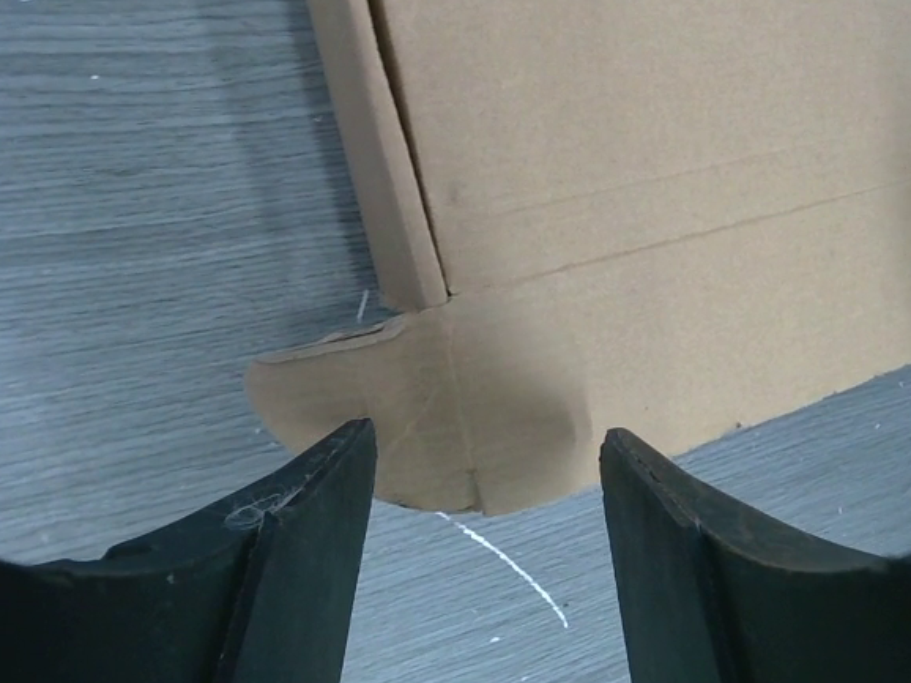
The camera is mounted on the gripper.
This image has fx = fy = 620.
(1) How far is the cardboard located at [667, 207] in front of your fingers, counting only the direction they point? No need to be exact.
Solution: about 52 mm
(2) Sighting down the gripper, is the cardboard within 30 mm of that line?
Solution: no
